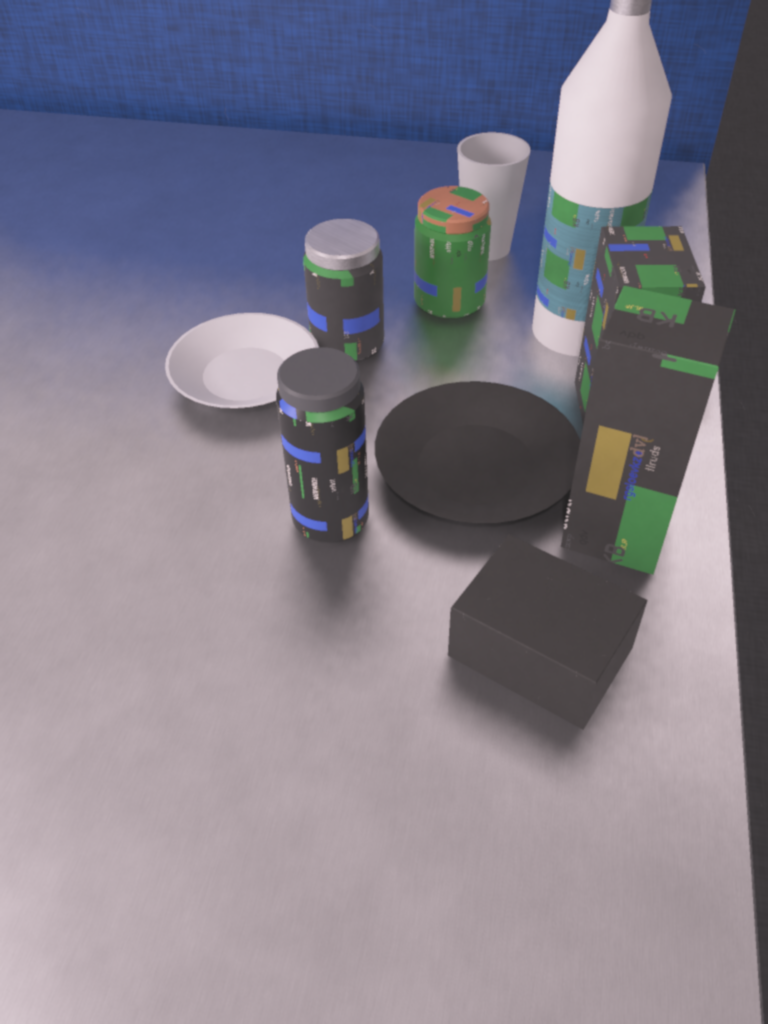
<question>Need the farther of the jar at (324,442) and the plate at (477,452) from the camera.</question>
<answer>The plate</answer>
<question>Report the depth value at the spot at pixel (335,855).</question>
<answer>About 55.9 centimetres</answer>
<question>How much farther away does the spot at pixel (370,307) sit than the box at (642,424)?</question>
<answer>About 23.7 centimetres</answer>
<question>Find the depth of the spot at pixel (634,524).</question>
<answer>About 67.5 centimetres</answer>
<question>Could you estimate how much farther the spot at pixel (255,361) is from the camera than the spot at pixel (138,629)?</question>
<answer>About 20.9 centimetres</answer>
<question>What is the distance between the camera and the spot at pixel (522,143)?</question>
<answer>About 95.1 centimetres</answer>
